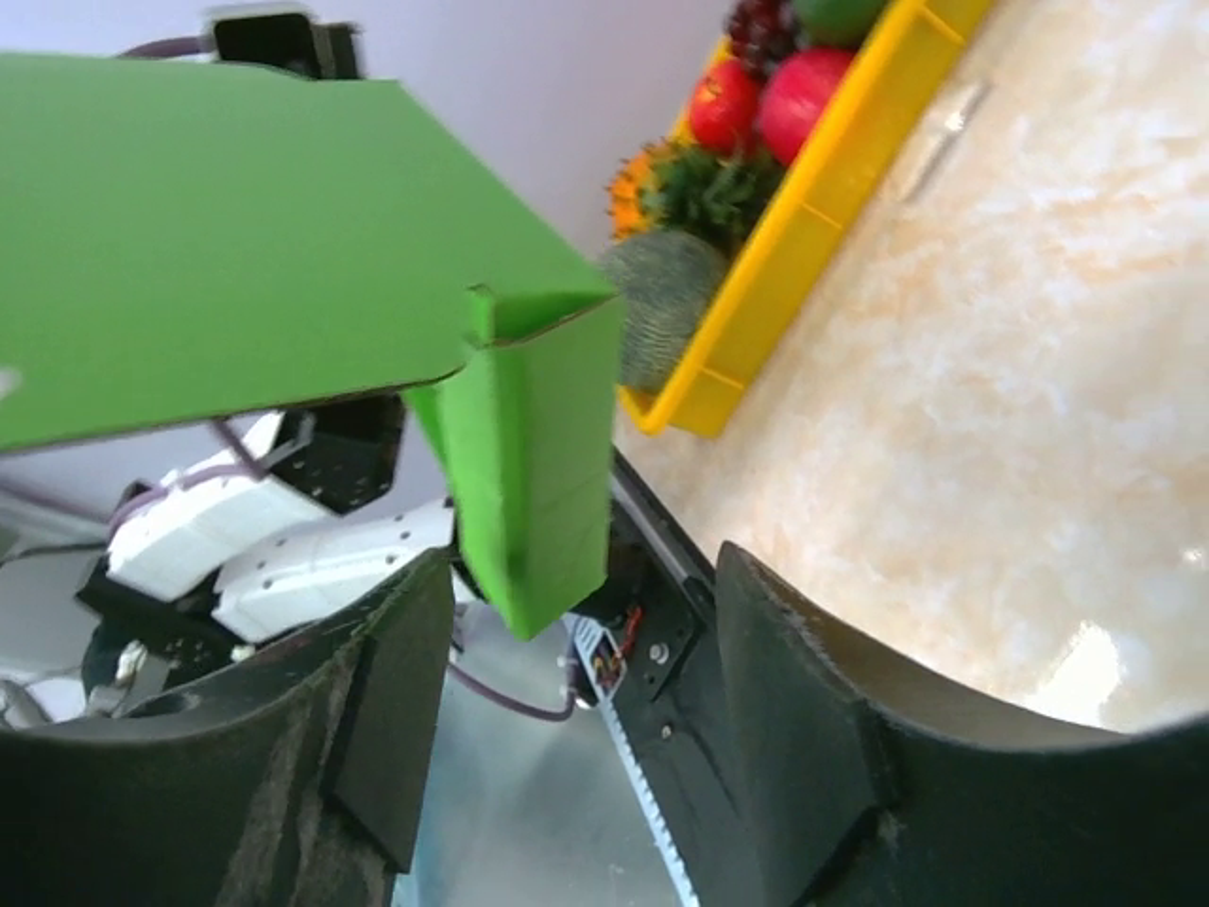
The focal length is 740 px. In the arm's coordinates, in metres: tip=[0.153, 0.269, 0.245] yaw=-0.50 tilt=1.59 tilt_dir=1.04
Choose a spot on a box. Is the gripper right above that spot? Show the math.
Box: at (529, 492)
Where the gripper would land: (585, 560)
Gap right in the picture ≈ 0.007 m, after correcting for the viewing angle (in raw pixels, the point is left of the landing spot)
Gap up in the picture ≈ 0.005 m
Picture right, in the arm's axes = (cos(yaw), sin(yaw)) = (cos(-0.50), sin(-0.50)) = (0.878, -0.479)
Picture up, in the arm's axes = (-sin(yaw), cos(yaw)) = (0.479, 0.878)
Move = gap right · picture right + gap up · picture up = 0.007 · (0.878, -0.479) + 0.005 · (0.479, 0.878) = (0.009, 0.001) m
Goal = tip + move = (0.153, 0.269) + (0.009, 0.001) = (0.162, 0.270) m
Distance to move = √(0.009² + 0.001²) = 0.009 m
Lined up (within 0.02 m)? 0.009 < 0.02, so yes
